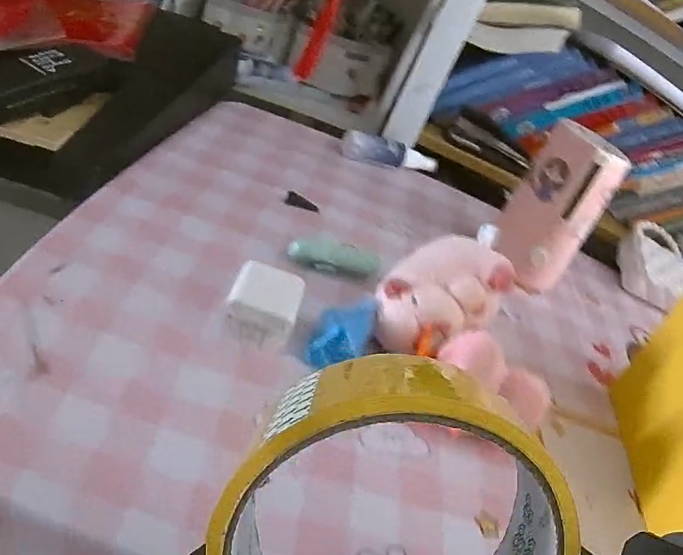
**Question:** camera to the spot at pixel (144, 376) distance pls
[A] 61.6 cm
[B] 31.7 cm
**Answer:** B

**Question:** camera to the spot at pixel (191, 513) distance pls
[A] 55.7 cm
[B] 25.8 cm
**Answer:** B

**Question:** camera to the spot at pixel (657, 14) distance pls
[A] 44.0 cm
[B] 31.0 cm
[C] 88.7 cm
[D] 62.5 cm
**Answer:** D

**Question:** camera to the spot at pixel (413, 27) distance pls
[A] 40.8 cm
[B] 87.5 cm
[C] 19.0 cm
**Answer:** B

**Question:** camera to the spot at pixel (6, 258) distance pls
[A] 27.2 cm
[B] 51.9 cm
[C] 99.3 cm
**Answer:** C

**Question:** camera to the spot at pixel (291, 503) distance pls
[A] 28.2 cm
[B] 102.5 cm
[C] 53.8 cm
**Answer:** A

